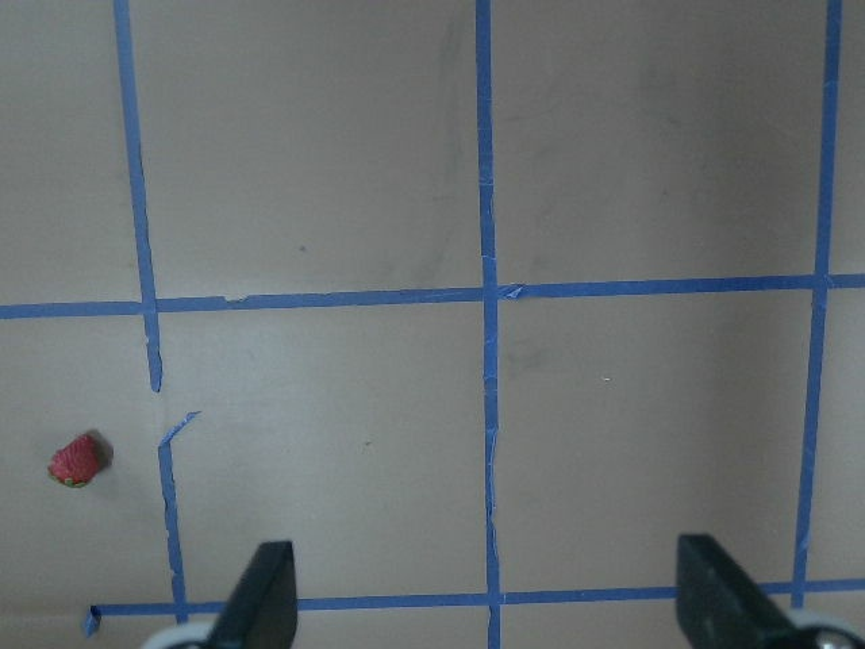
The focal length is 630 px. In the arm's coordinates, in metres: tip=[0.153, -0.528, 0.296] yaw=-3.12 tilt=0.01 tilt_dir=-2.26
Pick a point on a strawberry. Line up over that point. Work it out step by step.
Strawberry: pixel (76, 463)
Spot straight below the gripper: (452, 367)
Gap right in the image ≈ -0.268 m
Gap up in the image ≈ -0.061 m
Image right, in the arm's axes = (cos(yaw), sin(yaw)) = (cos(-3.12), sin(-3.12)) = (-1.000, -0.022)
Image up, in the arm's axes = (-sin(yaw), cos(yaw)) = (0.022, -1.000)
Move = gap right × image right + gap up × image up = -0.268 × (-1.000, -0.022) + (-0.061) × (0.022, -1.000) = (0.267, 0.067) m
Goal = tip + move = (0.153, -0.528) + (0.267, 0.067) = (0.420, -0.461) m
Length of the move = √(0.267² + 0.067²) = 0.275 m
Lined up already (within 0.02 m)? 0.275 ≥ 0.02, so no
